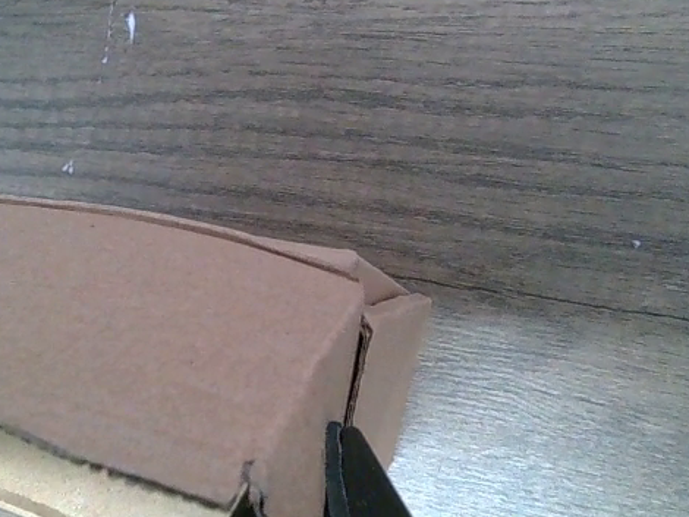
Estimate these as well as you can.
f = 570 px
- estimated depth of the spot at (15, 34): 0.238 metres
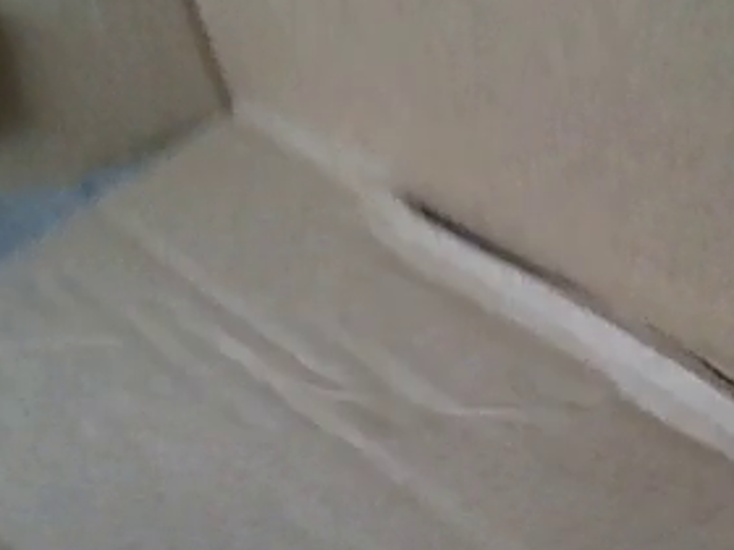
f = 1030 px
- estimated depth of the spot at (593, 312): 0.095 metres
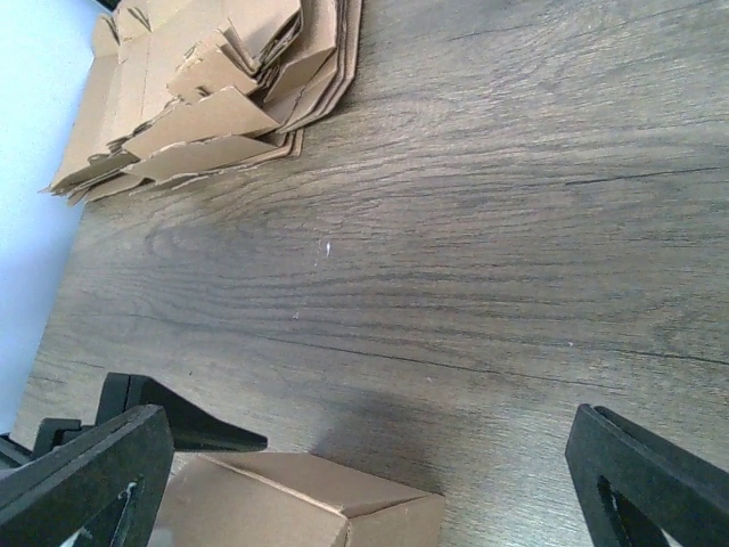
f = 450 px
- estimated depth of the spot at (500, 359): 0.274 metres
